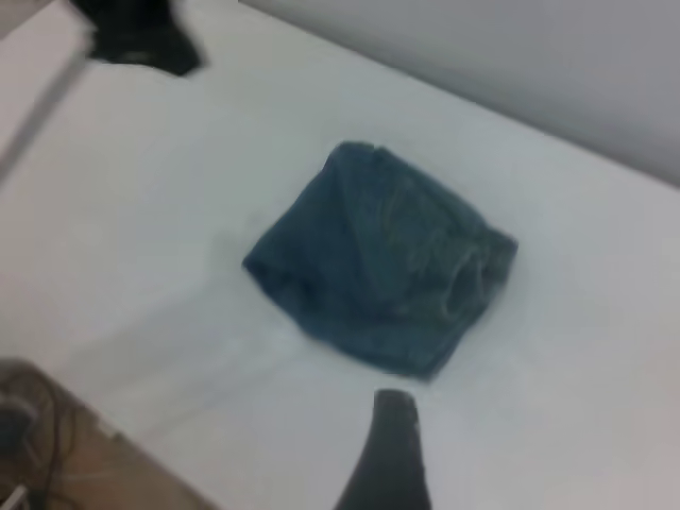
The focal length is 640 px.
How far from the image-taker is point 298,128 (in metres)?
0.87

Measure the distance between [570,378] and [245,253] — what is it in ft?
1.25

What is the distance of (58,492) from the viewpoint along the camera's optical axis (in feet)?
4.86

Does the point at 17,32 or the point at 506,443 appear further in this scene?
the point at 17,32

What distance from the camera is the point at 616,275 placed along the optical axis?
716 millimetres

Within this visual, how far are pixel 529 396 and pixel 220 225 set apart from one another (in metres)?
0.41

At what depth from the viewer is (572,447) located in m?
0.62

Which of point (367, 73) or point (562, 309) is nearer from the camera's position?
point (562, 309)

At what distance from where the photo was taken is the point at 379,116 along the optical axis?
34.12 inches

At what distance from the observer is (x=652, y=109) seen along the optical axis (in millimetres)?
744

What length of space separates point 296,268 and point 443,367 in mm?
190

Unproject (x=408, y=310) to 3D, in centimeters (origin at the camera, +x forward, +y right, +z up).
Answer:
(68.4, 7.9, -5.3)

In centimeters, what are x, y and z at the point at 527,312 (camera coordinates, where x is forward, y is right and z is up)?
(70.1, 20.9, -5.6)

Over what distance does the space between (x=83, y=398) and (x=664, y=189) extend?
0.70 m

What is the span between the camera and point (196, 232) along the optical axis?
2.597 feet

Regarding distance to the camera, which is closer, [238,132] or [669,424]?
[669,424]

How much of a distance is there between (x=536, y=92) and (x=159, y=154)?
493 mm

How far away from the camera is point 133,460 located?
1.51 meters

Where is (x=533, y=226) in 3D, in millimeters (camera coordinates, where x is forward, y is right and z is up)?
(757, 233, 40)

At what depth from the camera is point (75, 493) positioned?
147.9 cm

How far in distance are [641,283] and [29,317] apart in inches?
27.04
